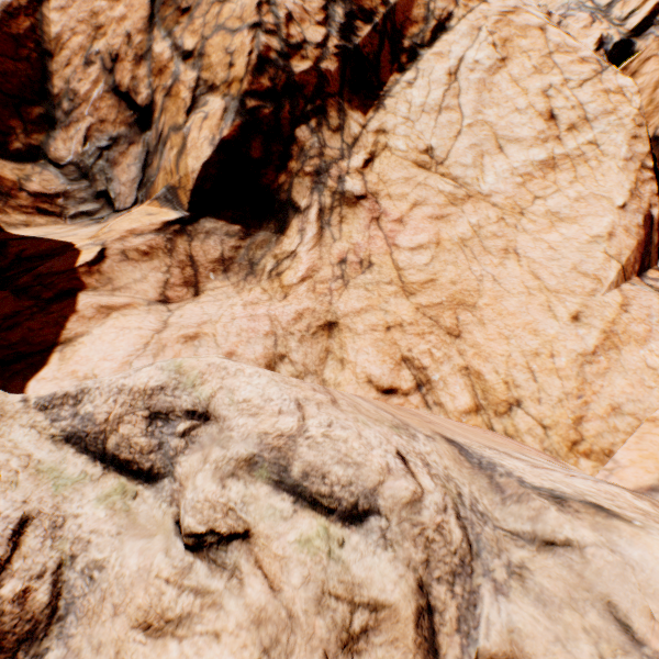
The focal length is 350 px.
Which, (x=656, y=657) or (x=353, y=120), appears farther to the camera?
(x=353, y=120)

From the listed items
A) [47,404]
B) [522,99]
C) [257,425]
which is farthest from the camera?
[522,99]

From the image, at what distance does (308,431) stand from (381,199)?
8.54 meters

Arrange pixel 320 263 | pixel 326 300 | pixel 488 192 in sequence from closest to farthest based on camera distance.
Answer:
pixel 326 300 → pixel 320 263 → pixel 488 192

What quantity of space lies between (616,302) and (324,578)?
9.78 meters

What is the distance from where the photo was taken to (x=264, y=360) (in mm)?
7850

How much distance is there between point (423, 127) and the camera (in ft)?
39.0

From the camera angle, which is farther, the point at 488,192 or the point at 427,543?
the point at 488,192

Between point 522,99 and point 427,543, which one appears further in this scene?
point 522,99

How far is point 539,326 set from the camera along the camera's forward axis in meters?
8.82

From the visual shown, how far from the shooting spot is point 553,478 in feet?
12.9

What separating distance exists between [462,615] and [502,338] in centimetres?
701

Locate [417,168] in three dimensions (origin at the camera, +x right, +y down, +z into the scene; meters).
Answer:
(2.89, -5.26, 11.46)

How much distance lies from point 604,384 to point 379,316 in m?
5.35

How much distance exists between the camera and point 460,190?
11283mm

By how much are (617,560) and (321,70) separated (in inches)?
510

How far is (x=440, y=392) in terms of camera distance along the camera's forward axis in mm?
8182

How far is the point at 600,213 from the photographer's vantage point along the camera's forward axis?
1042cm

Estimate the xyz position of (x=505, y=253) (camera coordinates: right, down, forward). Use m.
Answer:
(5.05, -2.19, 10.11)

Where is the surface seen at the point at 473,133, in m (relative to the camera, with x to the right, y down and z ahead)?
(4.93, -6.70, 11.97)

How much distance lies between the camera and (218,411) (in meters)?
4.62

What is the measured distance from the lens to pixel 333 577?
320 cm

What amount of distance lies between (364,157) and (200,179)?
518cm
